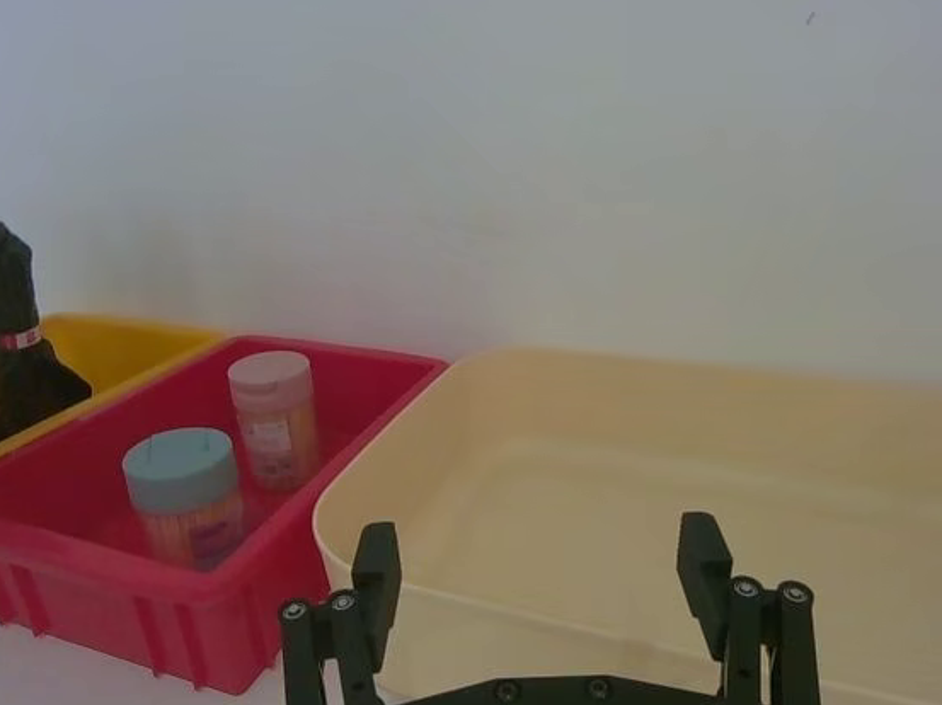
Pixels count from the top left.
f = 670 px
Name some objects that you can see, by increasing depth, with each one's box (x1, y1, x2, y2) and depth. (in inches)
jar with teal lid: [123, 427, 245, 570], 12.0 in
jar with pink lid: [228, 351, 320, 490], 15.8 in

